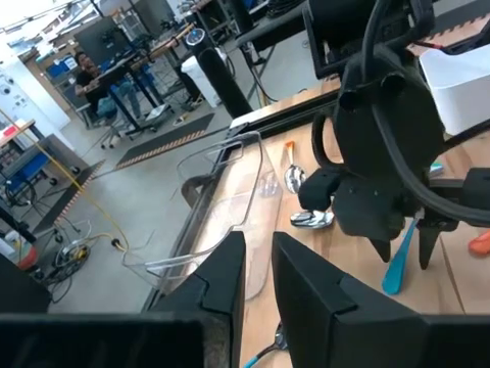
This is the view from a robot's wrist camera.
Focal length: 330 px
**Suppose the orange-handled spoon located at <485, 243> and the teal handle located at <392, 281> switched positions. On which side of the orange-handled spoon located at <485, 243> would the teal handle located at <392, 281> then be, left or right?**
Right.

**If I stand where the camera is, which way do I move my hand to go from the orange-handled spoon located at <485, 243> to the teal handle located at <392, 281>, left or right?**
Left.

